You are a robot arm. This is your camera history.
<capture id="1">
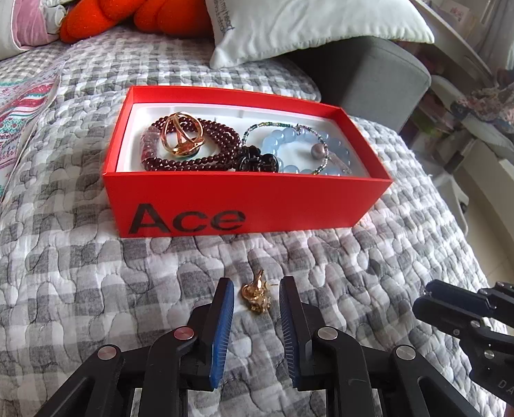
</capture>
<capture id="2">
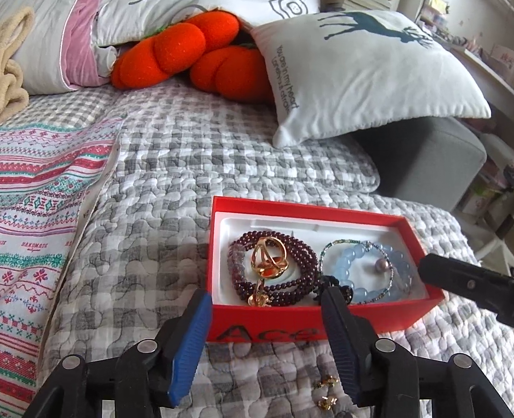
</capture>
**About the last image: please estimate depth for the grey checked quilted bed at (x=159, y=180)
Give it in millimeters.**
Around 303 mm

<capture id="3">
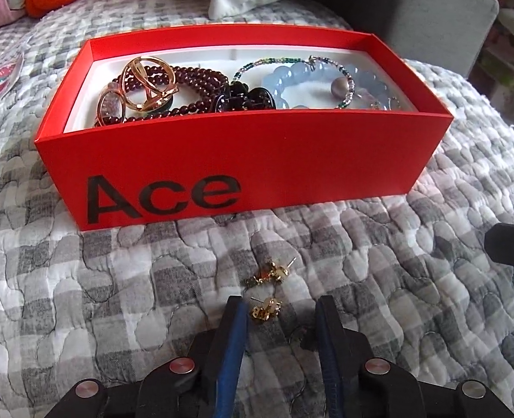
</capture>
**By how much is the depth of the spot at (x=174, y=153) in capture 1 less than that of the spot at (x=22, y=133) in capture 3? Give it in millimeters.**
30 mm

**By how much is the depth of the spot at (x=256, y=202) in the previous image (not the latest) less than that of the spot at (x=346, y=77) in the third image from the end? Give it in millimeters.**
153 mm

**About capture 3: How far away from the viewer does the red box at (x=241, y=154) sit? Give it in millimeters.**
Around 123 mm

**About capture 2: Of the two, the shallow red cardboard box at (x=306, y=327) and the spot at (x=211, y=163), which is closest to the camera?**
The shallow red cardboard box at (x=306, y=327)

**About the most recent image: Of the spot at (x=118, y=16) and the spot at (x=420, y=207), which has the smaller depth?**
The spot at (x=420, y=207)

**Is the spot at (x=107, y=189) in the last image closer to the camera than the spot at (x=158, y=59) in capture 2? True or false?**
True

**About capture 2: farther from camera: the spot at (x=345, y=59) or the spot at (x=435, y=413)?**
The spot at (x=345, y=59)

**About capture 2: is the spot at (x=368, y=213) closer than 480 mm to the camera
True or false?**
True

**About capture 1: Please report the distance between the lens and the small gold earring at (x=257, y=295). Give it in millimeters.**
Around 144 mm

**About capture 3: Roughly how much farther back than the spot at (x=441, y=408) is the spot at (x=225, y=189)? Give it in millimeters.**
Around 82 mm

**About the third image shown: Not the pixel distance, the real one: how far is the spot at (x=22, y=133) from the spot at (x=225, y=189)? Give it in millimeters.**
Around 169 mm

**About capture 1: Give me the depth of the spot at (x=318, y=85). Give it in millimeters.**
Around 424 mm

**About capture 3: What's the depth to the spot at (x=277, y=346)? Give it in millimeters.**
Around 113 mm

